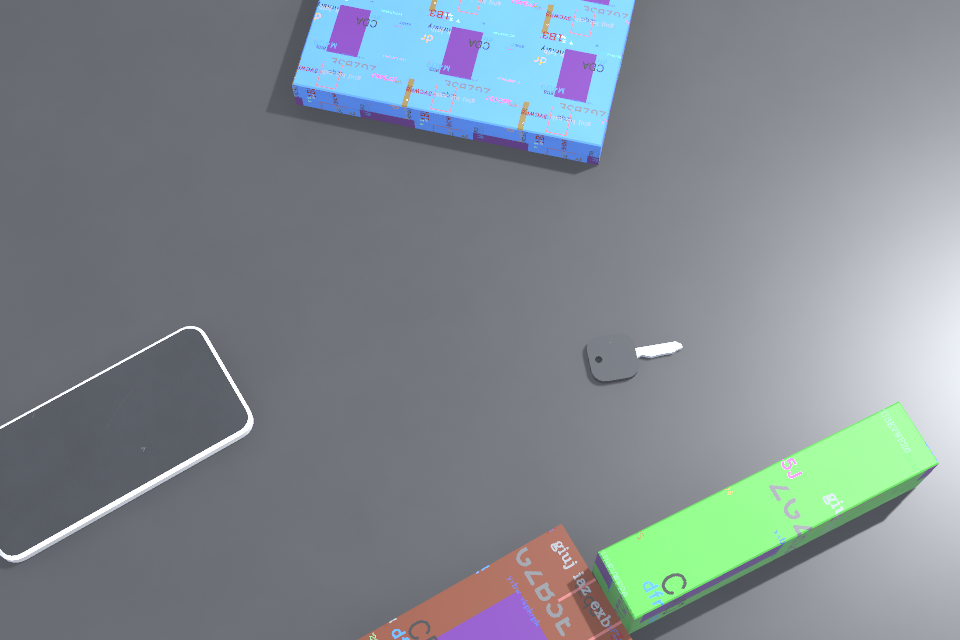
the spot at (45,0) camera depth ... 909 millimeters.
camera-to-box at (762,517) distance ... 741 millimeters.
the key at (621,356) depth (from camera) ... 815 millimeters.
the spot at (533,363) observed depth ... 818 millimeters.
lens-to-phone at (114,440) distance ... 793 millimeters.
